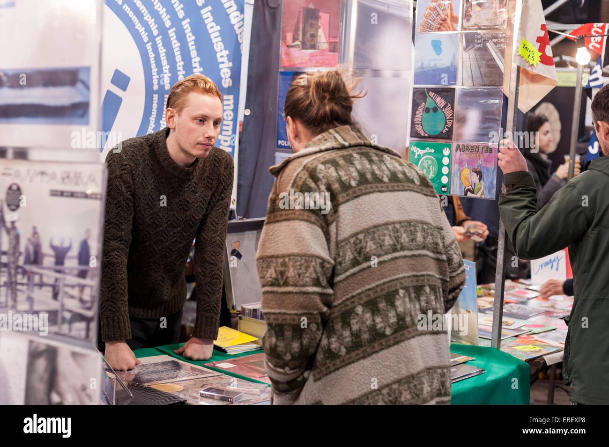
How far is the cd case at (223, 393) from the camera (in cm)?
187.8
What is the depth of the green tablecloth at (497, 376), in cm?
232.0
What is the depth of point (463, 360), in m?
2.414
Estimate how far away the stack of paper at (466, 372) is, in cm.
225.6
